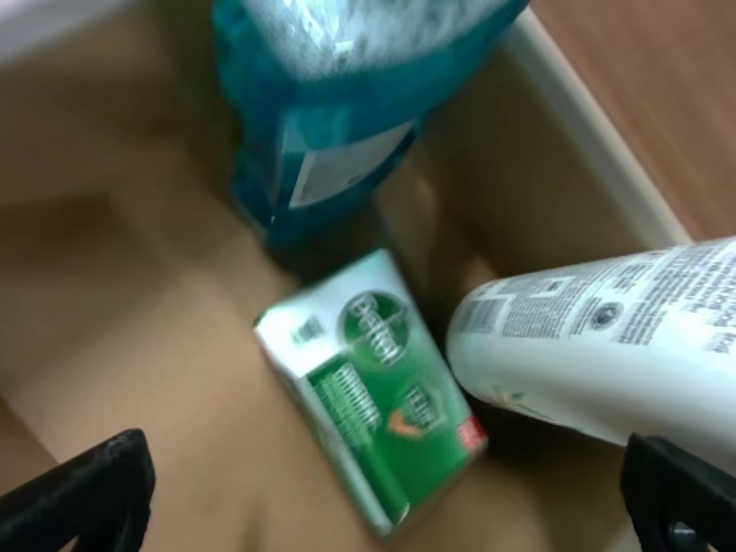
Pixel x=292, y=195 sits 15.0 cm from the camera.
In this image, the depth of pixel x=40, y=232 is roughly 18.5 cm.
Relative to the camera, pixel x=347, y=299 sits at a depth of 18.3 cm.
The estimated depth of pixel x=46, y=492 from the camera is 7.0 cm.
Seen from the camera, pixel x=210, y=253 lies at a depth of 19.8 cm.
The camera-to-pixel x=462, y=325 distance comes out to 18.1 cm.
